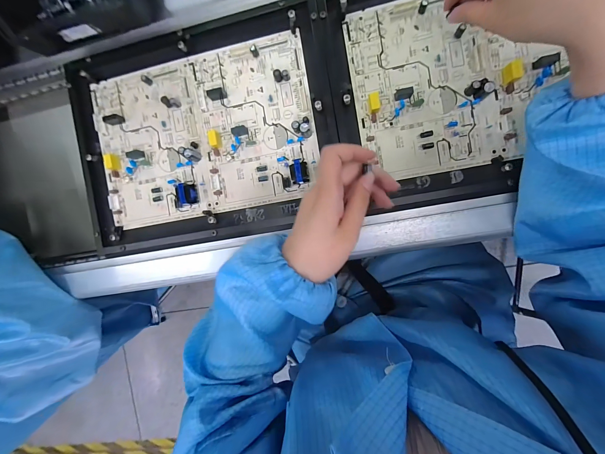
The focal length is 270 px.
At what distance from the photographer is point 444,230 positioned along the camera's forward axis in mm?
296

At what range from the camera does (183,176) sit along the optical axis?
0.347m

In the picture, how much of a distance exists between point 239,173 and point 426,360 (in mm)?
287

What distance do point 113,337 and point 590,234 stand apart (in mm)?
809

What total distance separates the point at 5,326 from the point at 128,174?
22.6 cm

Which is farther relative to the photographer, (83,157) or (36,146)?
(36,146)

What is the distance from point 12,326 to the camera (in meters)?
0.315

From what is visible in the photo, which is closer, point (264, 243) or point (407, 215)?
point (264, 243)

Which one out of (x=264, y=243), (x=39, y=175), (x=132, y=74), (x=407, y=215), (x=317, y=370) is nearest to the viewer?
(x=264, y=243)

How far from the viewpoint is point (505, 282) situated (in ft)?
1.443

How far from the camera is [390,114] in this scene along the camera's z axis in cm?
30.9

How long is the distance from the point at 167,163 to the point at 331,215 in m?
0.253

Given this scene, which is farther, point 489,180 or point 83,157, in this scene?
point 83,157

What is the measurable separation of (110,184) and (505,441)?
1.527 feet

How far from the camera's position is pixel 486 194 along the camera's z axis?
0.290 metres

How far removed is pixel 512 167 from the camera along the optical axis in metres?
0.280

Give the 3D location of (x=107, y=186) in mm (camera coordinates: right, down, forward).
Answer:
(-263, -55, 358)

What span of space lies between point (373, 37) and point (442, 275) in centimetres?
35.7

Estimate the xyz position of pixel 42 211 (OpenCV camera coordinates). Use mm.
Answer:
(-471, -27, 482)

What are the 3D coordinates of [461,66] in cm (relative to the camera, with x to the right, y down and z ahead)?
(17.7, -17.9, 29.6)

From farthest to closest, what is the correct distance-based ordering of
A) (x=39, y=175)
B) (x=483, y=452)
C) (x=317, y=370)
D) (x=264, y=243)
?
(x=39, y=175) → (x=317, y=370) → (x=264, y=243) → (x=483, y=452)

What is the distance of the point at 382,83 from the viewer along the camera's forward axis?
0.309 metres

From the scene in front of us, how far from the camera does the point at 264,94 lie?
32.8cm
